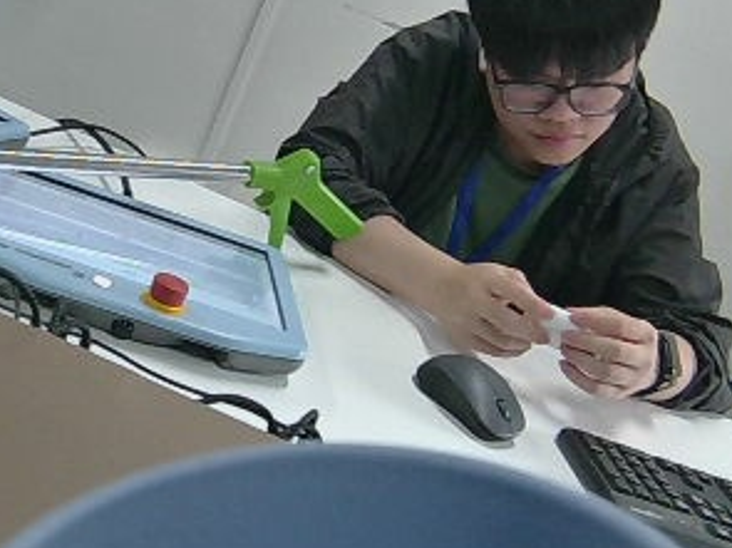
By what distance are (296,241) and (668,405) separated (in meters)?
0.430

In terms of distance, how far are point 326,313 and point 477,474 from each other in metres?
0.868

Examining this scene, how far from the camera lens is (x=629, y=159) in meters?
1.415

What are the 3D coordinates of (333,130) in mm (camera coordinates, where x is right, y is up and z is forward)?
(-38, 167, 1332)

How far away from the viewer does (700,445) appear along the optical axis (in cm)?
121.0

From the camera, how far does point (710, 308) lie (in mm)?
1385

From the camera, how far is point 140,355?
82.1 centimetres

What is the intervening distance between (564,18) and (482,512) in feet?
3.533

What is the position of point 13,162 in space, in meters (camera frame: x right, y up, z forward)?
(-0.287, 0.092, 0.911)

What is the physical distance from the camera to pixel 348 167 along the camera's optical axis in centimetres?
130.0

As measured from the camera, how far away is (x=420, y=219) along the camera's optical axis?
1.422 metres

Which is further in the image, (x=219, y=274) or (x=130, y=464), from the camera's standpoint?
(x=219, y=274)

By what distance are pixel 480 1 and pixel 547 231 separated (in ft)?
1.030

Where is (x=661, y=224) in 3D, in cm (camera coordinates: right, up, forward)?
(34.2, 5.8, 140.0)

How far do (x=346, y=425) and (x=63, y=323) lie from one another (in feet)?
0.753

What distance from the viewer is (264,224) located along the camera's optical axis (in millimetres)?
1169

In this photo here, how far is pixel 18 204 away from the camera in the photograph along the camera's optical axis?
2.981ft

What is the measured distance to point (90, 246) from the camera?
35.34 inches

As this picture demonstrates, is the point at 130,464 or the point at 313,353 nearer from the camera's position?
the point at 130,464

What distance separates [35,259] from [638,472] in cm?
53.2
